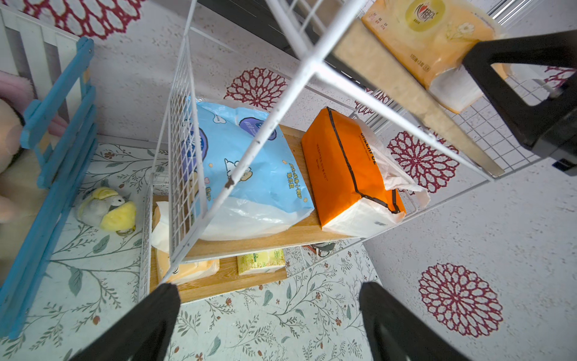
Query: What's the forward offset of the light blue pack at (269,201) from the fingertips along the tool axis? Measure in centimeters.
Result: 8.1 centimeters or so.
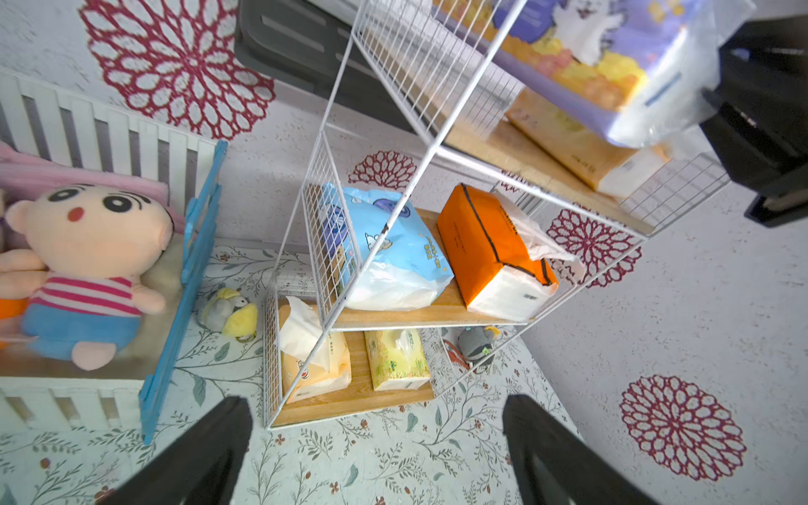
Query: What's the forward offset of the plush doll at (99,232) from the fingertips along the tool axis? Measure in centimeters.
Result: 18.9 centimeters or so.
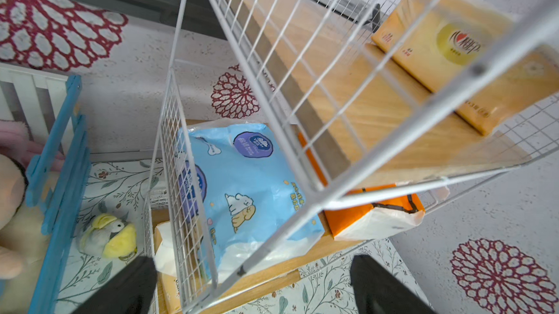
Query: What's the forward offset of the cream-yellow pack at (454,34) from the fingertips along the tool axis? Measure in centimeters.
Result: 12.5 centimeters or so.
